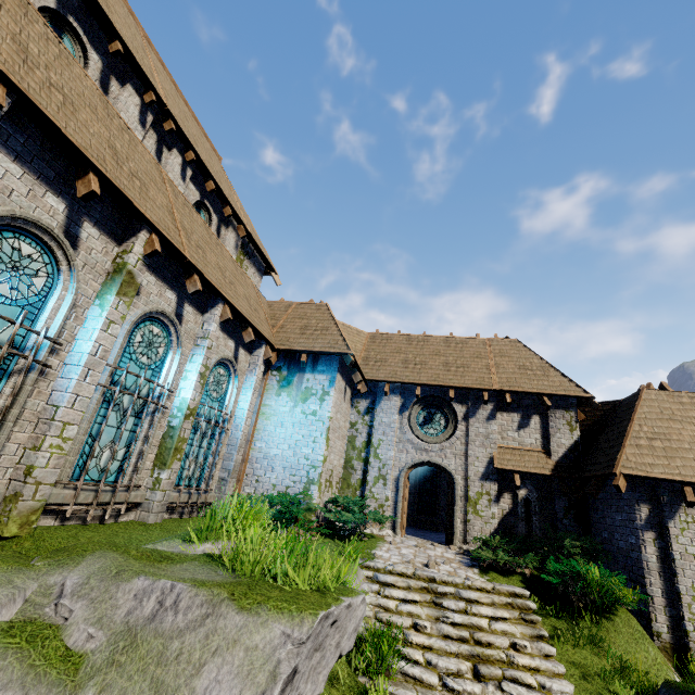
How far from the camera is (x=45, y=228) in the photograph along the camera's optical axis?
575cm

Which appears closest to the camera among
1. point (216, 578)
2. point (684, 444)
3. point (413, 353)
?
point (216, 578)

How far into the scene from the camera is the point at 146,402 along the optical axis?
8.18 metres

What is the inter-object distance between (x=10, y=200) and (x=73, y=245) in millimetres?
1063

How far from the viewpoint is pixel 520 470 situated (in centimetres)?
1260

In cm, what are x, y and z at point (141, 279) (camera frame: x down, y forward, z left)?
(-141, 724, 429)

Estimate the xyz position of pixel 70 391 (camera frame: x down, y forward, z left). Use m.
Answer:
(0.75, 5.96, 4.76)

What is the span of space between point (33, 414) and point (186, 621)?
4.61m

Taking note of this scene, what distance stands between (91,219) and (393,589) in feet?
35.4

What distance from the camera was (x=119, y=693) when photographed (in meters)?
2.94

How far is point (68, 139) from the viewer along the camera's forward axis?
18.2ft

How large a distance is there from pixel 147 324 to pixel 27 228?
290 centimetres

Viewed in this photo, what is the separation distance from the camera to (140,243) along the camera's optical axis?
7.16m

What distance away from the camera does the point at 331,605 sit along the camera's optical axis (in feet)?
12.6

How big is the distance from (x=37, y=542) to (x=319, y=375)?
8.79 meters

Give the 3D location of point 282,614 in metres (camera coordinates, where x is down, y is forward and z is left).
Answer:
(2.70, 3.51, 0.65)

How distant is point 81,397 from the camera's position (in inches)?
242

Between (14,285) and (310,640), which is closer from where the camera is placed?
(310,640)

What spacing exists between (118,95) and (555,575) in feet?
59.6

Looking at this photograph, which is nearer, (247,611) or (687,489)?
(247,611)

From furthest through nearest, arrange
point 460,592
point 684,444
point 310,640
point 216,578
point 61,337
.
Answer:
point 684,444 → point 460,592 → point 61,337 → point 216,578 → point 310,640

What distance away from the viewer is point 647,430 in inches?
418

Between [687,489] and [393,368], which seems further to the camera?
[393,368]
